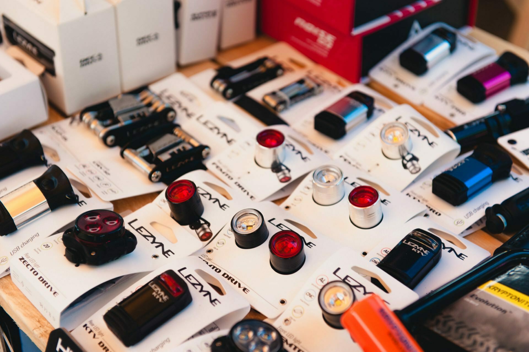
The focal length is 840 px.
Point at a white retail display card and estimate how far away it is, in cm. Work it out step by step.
Pixel: (93, 276)
Opposite edges: (24, 293), (185, 233)
Apparent span = √((185 - 24)² + (293 - 233)²) = 172 px
Physical span ≈ 13.3 cm
Depth = focal length × physical span / apparent span = 840 × 13.3 / 172 = 65.0 cm
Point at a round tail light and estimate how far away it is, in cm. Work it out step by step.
Pixel: (335, 301)
Opposite edges: (331, 326), (339, 281)
Apparent span = √((339 - 331)² + (326 - 281)²) = 46 px
Physical span ≈ 3.3 cm
Depth = focal length × physical span / apparent span = 840 × 3.3 / 46 = 60.3 cm
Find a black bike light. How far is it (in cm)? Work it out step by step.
Pixel: (148, 308)
Opposite edges: (113, 332), (185, 281)
Apparent span = √((185 - 113)² + (332 - 281)²) = 88 px
Physical span ≈ 6.4 cm
Depth = focal length × physical span / apparent span = 840 × 6.4 / 88 = 61.1 cm
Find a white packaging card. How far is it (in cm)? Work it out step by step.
Pixel: (180, 322)
Opposite edges: (78, 341), (235, 293)
Apparent span = √((235 - 78)² + (341 - 293)²) = 164 px
Physical span ≈ 12.0 cm
Depth = focal length × physical span / apparent span = 840 × 12.0 / 164 = 61.5 cm
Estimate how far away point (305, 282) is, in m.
0.64
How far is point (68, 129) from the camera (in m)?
0.82
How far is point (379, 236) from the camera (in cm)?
68.4
